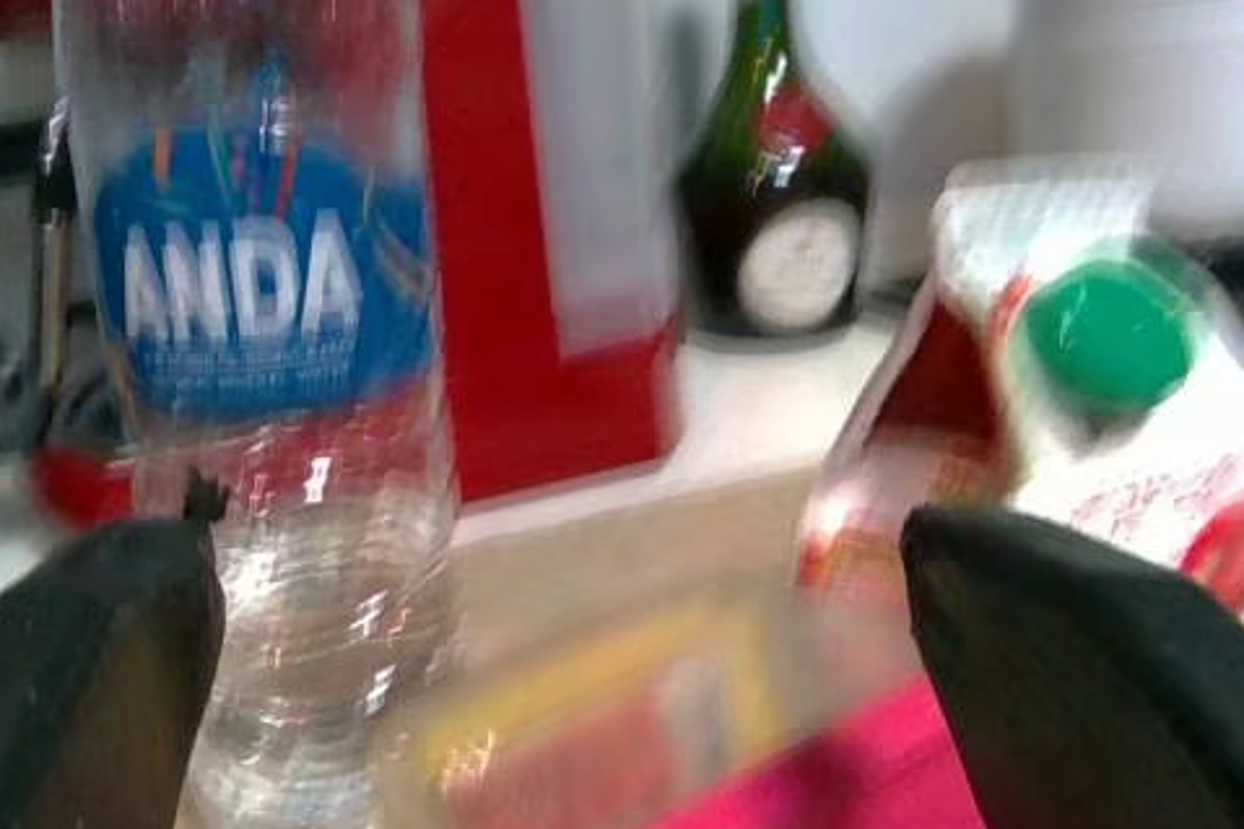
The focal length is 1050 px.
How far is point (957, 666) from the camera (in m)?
0.092
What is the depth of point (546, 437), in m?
0.380
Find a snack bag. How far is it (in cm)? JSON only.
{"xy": [1076, 378], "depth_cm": 18.4}
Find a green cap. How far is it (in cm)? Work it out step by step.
Position in the image: (1110, 331)
Opposite edges: (1051, 381), (1181, 290)
Apparent span = sqrt((1181 - 1051)^2 + (381 - 290)^2) = 159 px
Physical span ≈ 2.9 cm
Distance = focal length * physical span / apparent span = 1050 * 2.9 / 159 = 19.2 cm
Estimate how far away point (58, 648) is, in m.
0.067
